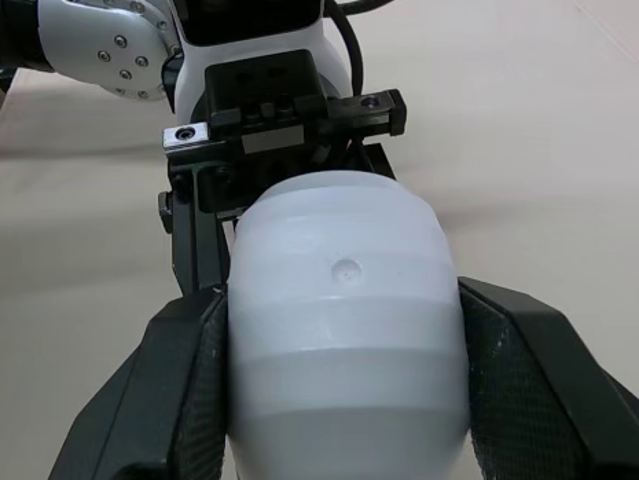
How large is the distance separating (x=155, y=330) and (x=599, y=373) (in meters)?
0.059

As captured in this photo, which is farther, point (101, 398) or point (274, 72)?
point (274, 72)

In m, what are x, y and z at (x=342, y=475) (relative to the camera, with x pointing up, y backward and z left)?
(-0.035, -0.078, -0.003)

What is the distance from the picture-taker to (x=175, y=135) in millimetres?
161

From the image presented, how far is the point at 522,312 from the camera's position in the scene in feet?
0.252

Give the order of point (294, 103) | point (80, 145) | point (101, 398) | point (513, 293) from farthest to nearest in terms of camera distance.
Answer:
1. point (80, 145)
2. point (294, 103)
3. point (513, 293)
4. point (101, 398)

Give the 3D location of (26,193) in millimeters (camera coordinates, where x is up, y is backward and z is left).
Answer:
(24, -272, 153)

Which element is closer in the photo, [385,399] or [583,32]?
[385,399]

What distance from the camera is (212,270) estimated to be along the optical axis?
0.139 metres

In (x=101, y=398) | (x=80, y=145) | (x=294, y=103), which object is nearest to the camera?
(x=101, y=398)

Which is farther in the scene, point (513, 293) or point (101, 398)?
point (513, 293)

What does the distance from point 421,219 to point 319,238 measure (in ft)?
0.068

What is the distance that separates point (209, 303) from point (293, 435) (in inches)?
0.98

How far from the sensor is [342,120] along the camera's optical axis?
0.163 metres

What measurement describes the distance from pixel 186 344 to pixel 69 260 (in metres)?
0.196

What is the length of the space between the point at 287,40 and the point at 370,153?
0.042 metres

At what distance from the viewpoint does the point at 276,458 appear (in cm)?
8.0

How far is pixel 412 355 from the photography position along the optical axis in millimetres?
81

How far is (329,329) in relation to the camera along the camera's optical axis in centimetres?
8.1

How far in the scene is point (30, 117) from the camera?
1.025 ft

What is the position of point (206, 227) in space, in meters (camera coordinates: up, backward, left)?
(0.003, -0.150, 0.032)

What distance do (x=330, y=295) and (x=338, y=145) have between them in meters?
0.093

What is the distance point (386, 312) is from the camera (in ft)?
0.272
